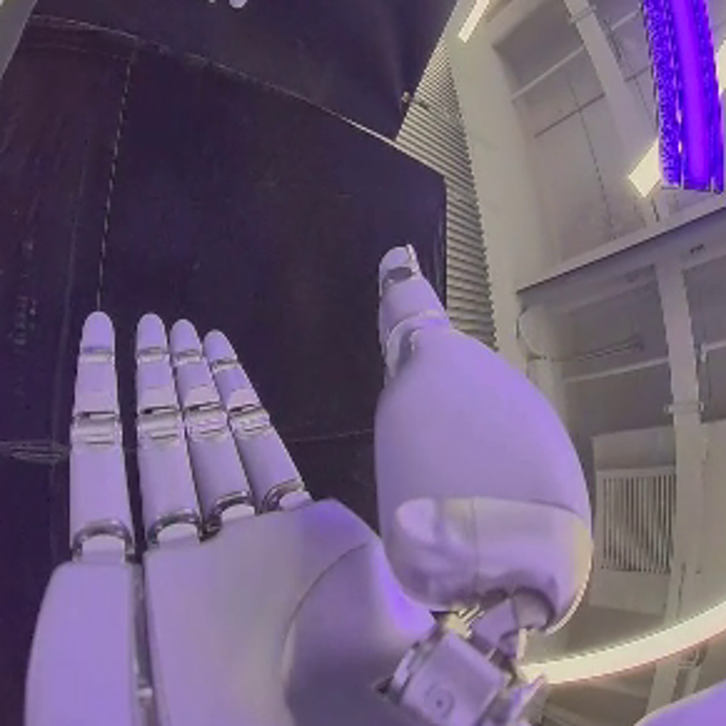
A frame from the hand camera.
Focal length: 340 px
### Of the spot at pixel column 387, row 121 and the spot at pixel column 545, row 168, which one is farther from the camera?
The spot at pixel column 545, row 168

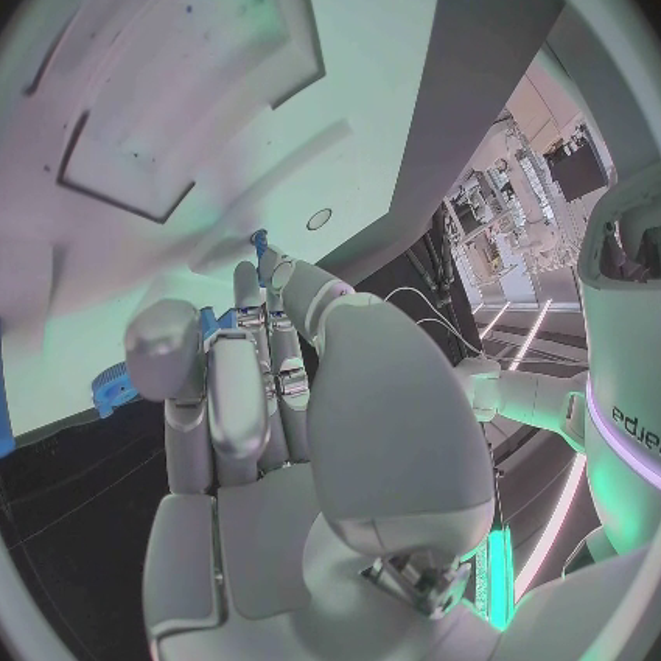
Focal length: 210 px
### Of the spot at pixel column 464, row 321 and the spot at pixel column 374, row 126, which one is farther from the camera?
The spot at pixel column 464, row 321

